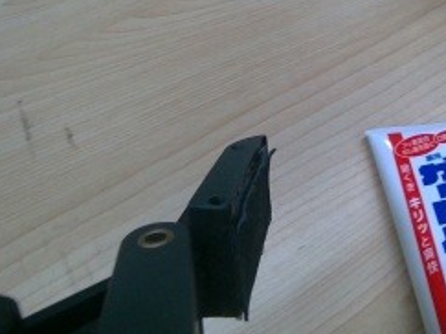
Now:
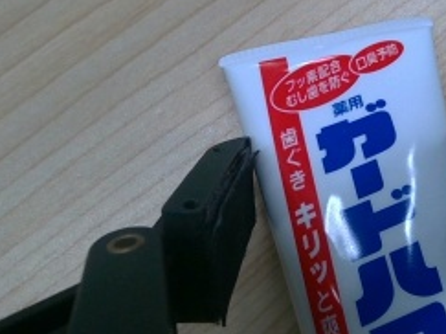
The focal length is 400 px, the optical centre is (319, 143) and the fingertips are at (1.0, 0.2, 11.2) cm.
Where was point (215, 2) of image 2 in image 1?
[360, 105]
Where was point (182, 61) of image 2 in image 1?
[340, 132]
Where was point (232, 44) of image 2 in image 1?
[368, 126]
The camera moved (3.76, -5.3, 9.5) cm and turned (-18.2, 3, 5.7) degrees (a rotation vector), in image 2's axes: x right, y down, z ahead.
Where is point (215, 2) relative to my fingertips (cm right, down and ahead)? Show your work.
Same point in image 1: (360, 105)
Lens distortion: small
With the camera's turn undone = (360, 105) rotated by (18.2, -3, -5.7) degrees = (330, -35)
Disparity in x = 330 - 215 = 115 px
Pixels from centre = 330 - 319 = 11 px
Depth = (focal length * move right - pixels from centre * move ahead) / disparity = (400 * 3.76 - 11 * 9.5) / 115 = (1504 - 104.5) / 115 = 1399.5 / 115 = 12.2 cm
Right of the camera = (x - centre x) * depth / focal length = (215 - 319) * 12.2 / 400 = -3.2 cm
Down from the camera = (y - centre y) * depth / focal length = (2 - 143) * 12.2 / 400 = -4.3 cm
Offset = (right, down, depth) - fingertips = (-3.2, -4.3, 12.2) - (1.0, 0.2, 11.2) = (-4.2, -4.5, 1.0) cm
Would closing now pinch that exact spot? no
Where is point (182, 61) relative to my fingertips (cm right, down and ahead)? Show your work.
Same point in image 1: (340, 132)
Lens distortion: small
With the camera's turn undone = (340, 132) rotated by (18.2, -3, -5.7) degrees = (312, -2)
Disparity in x = 312 - 182 = 130 px
Pixels from centre = 312 - 319 = -7 px
Depth = (focal length * move right - pixels from centre * move ahead) / disparity = (400 * 3.76 - (-7) * 9.5) / 130 = (1504 - (-66.5)) / 130 = 1570.5 / 130 = 12.1 cm
Right of the camera = (x - centre x) * depth / focal length = (182 - 319) * 12.1 / 400 = -4.1 cm
Down from the camera = (y - centre y) * depth / focal length = (61 - 143) * 12.1 / 400 = -2.5 cm
Offset = (right, down, depth) - fingertips = (-4.1, -2.5, 12.1) - (1.0, 0.2, 11.2) = (-5.1, -2.7, 0.9) cm
Would closing now pinch that exact spot? no
